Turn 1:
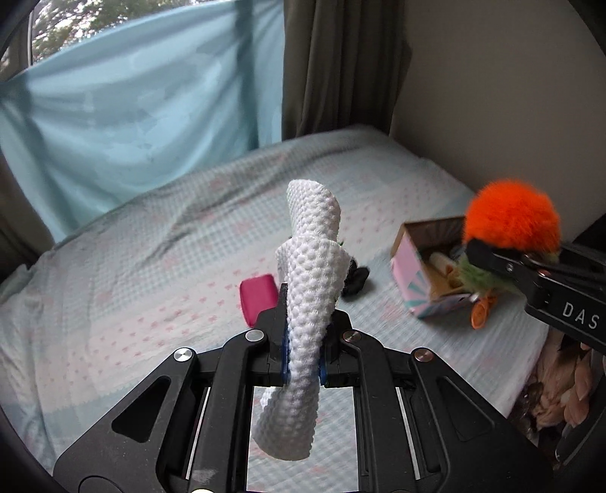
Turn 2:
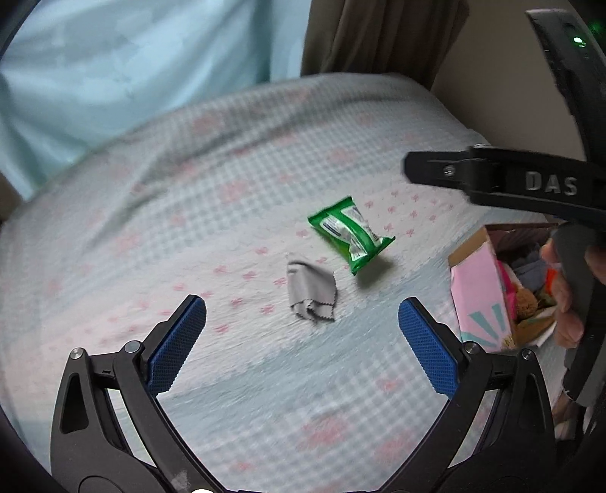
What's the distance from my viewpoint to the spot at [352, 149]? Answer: 424 millimeters
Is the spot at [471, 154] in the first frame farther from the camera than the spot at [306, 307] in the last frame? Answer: yes
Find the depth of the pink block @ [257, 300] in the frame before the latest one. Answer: 397 millimeters
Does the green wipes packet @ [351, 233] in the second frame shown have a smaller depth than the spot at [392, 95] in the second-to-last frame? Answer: yes
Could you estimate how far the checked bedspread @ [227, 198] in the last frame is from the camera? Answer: 343 millimeters
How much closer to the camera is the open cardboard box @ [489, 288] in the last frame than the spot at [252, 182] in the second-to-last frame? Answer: 425 millimeters
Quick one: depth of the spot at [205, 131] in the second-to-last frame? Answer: 839 millimeters
